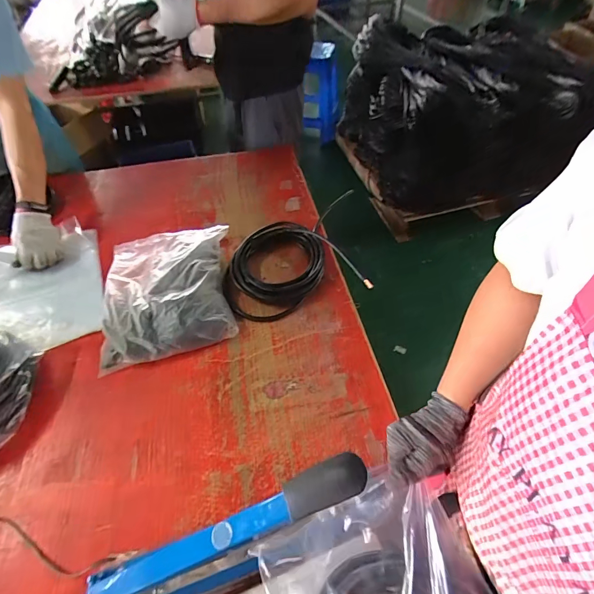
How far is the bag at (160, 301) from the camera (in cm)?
82.4
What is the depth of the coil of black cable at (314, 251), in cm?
89.8
